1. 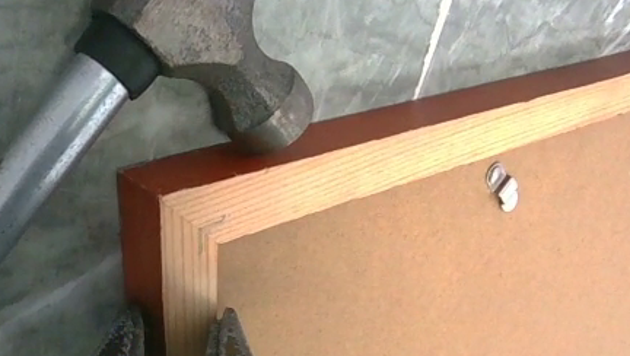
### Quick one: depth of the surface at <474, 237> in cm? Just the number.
22.0

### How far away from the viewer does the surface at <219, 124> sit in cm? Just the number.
14.2

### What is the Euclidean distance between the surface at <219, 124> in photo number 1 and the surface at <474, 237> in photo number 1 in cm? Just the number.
11.2

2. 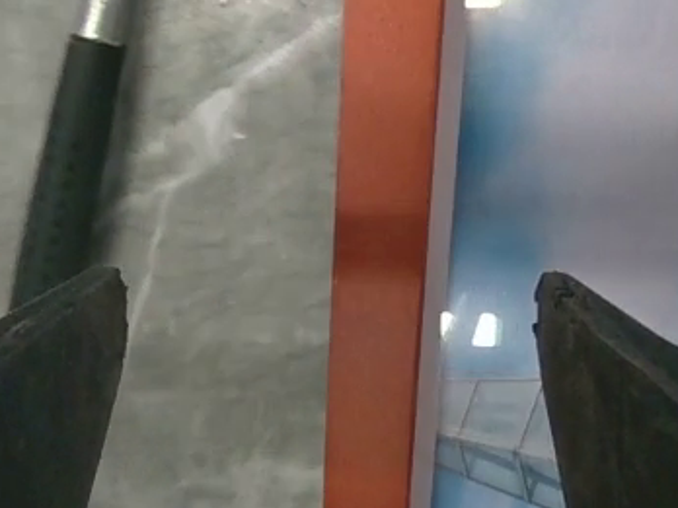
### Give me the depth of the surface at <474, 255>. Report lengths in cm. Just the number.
20.4

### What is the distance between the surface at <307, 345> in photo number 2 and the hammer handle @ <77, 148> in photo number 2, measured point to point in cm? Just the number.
7.8

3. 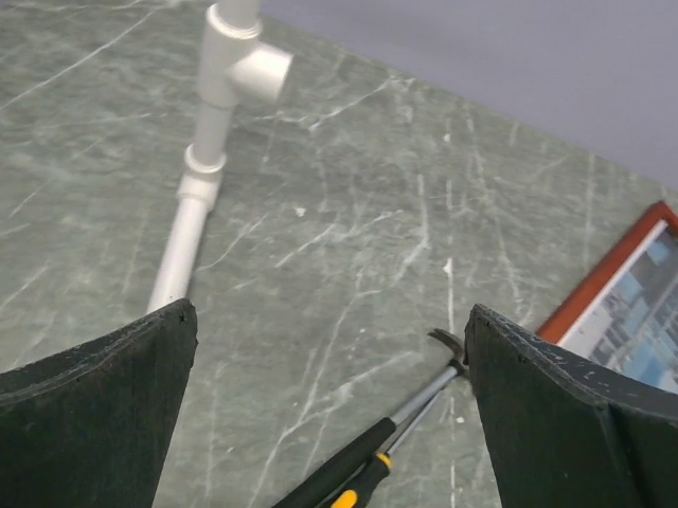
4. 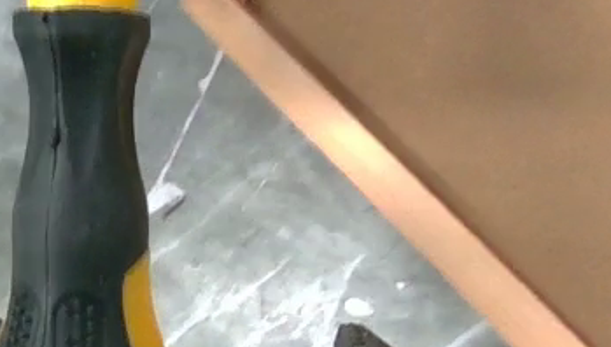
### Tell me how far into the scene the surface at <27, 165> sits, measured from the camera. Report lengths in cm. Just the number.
11.4

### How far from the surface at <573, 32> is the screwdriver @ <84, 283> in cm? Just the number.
15.6

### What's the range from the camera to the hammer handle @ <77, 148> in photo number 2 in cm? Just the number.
21.5

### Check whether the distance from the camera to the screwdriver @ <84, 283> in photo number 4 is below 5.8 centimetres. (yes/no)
no

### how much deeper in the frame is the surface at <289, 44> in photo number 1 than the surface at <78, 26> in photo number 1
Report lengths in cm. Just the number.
3.6

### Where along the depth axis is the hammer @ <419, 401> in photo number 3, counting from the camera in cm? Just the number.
42.2

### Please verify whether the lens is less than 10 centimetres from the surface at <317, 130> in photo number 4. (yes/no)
no

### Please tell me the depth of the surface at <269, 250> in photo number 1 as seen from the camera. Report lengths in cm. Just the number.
15.7

